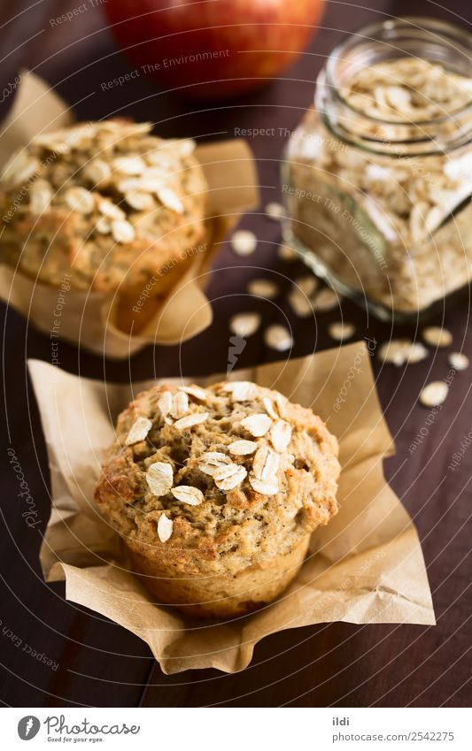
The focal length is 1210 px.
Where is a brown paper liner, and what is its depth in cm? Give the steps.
Position in the image: (334, 562)
Endpoints: (54, 501), (415, 533)
Apparent span = sqrt((415 - 54)^2 + (533 - 501)^2) = 362 px
Actual span: about 11.4 cm
Depth = focal length * actual span / apparent span = 1210 * 11.4 / 362 = 38.1 cm
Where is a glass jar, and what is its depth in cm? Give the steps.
Position in the image: (389, 169)
Endpoints: (375, 312), (399, 20)
Apparent span = sqrt((399 - 375)^2 + (312 - 20)^2) = 293 px
Actual span: about 10.6 cm
Depth = focal length * actual span / apparent span = 1210 * 10.6 / 293 = 43.8 cm
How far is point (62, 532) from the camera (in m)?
0.382
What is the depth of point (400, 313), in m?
0.454
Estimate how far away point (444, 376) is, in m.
0.445
